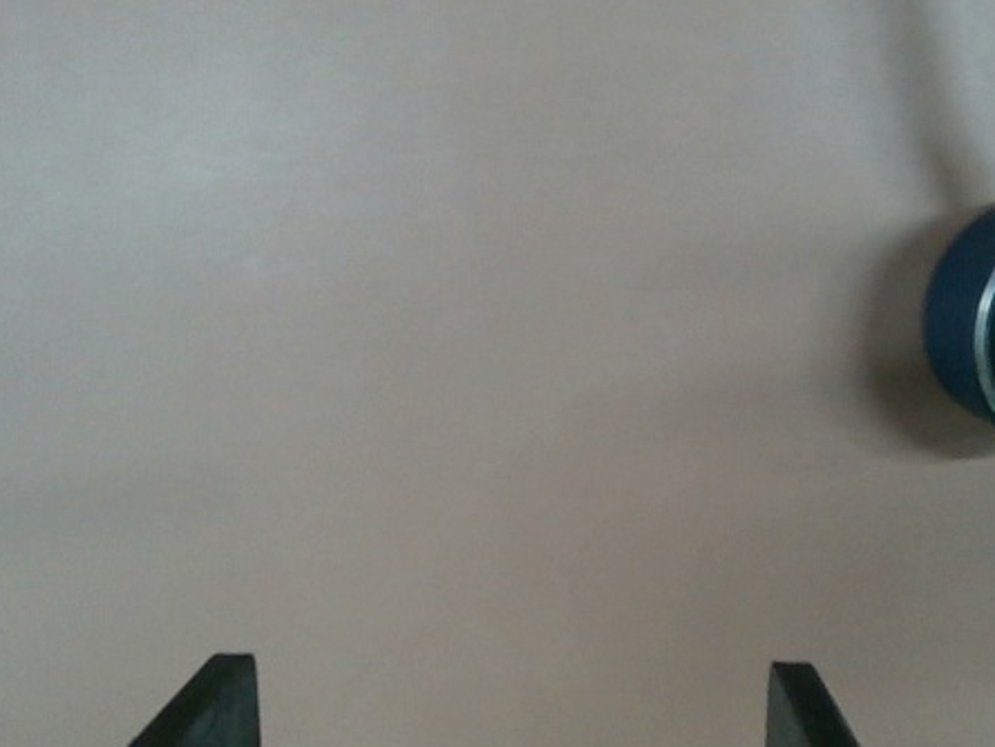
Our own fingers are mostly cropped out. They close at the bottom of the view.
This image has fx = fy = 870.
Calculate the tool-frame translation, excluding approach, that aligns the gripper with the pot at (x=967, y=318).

right 9.7 in, then up 2.7 in

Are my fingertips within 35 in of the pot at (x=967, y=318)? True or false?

true

